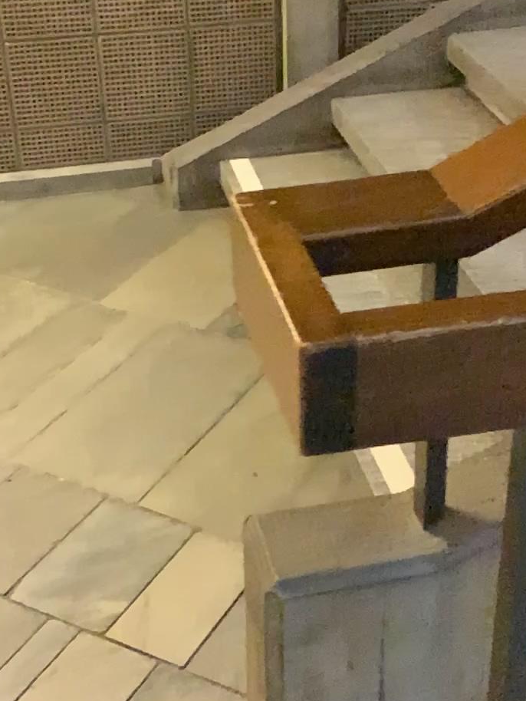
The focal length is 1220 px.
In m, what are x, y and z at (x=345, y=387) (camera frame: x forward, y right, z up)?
(1.01, 0.07, -0.03)

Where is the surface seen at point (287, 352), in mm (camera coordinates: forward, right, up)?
(1027, 21, -2)

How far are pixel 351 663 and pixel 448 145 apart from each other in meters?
1.83

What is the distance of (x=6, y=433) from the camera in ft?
8.20

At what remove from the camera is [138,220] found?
3.36 meters

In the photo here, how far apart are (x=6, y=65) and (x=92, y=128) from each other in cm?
30

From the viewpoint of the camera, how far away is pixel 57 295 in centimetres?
300

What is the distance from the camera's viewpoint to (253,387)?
2.58 meters

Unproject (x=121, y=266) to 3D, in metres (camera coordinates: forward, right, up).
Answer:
(3.12, -0.36, 0.22)

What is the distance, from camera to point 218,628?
2017 mm

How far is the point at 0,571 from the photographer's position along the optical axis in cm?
214

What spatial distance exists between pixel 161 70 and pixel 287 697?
231 centimetres

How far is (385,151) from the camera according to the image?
10.1ft

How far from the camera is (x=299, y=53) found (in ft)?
11.3

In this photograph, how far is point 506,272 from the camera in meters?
2.38
